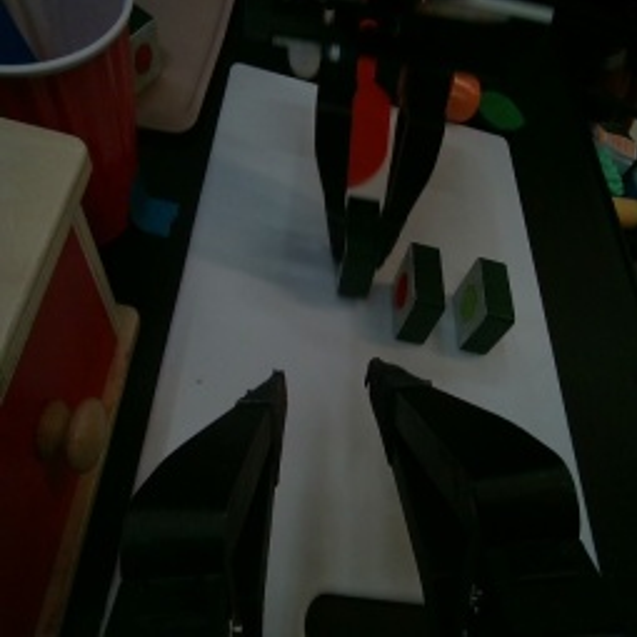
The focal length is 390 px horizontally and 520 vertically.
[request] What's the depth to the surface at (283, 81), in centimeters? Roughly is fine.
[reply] ~35 centimeters.
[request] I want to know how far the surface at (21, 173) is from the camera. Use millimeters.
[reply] ~139 millimeters.
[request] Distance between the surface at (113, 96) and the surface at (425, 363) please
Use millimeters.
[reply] ~215 millimeters.
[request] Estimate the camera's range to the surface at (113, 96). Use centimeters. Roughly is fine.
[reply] ~19 centimeters.
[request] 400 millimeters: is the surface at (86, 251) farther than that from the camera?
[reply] No.
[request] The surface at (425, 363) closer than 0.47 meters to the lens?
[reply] Yes.
